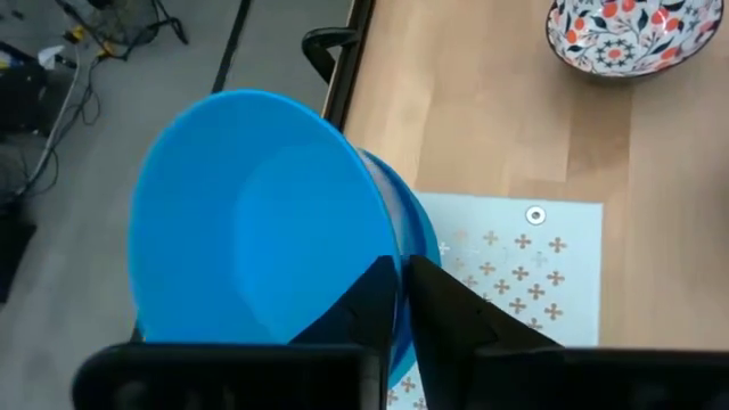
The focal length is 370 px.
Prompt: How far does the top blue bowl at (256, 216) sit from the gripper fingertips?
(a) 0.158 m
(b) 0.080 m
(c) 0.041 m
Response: (b)

